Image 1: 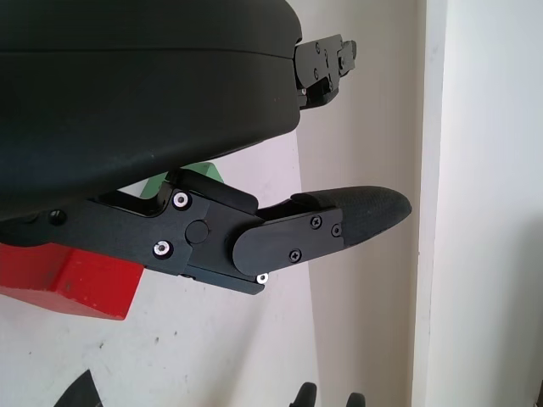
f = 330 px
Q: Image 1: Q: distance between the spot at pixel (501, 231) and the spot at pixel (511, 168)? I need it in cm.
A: I get 10.8 cm.
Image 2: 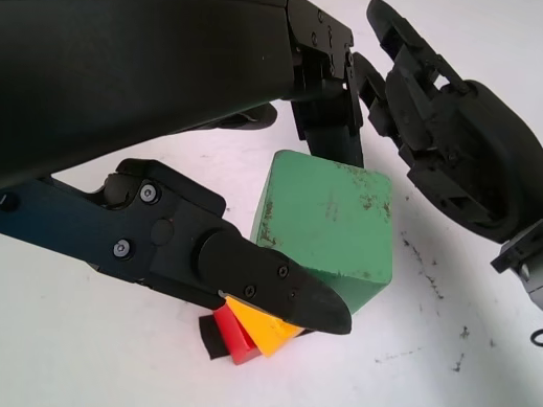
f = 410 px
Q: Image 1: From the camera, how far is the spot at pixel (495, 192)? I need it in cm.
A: The camera is 51.7 cm from the spot at pixel (495, 192).
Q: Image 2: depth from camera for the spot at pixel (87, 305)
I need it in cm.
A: Looks like 26.5 cm.
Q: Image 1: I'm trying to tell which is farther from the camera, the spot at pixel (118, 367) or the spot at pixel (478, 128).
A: The more distant is the spot at pixel (478, 128).
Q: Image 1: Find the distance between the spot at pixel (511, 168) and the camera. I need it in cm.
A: Estimated at 49.9 cm.
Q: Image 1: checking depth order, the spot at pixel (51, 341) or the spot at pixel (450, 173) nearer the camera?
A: The spot at pixel (51, 341) is in front.
